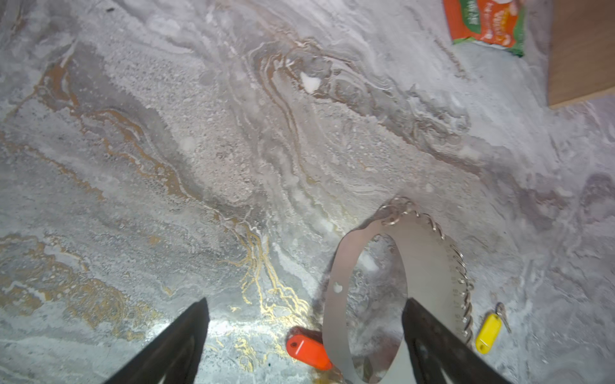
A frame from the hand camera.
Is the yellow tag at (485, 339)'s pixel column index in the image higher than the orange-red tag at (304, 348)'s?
yes
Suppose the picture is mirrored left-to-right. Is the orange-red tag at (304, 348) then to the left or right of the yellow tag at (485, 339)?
right
